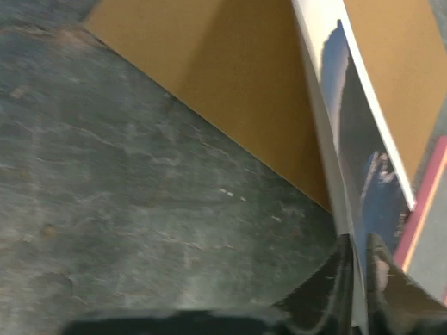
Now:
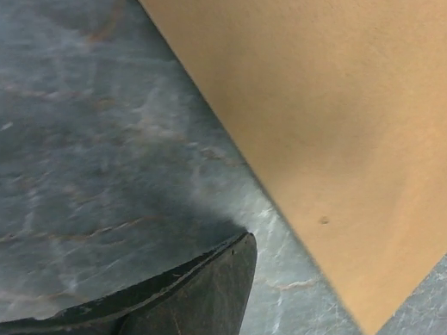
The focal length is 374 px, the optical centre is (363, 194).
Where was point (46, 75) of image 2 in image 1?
[131, 226]
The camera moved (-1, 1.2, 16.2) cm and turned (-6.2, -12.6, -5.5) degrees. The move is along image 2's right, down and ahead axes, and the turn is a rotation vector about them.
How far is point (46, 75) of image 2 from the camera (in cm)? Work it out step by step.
Match in image 1: (131, 226)
Lens distortion: too large to triangulate
Depth ~ 9.3 cm
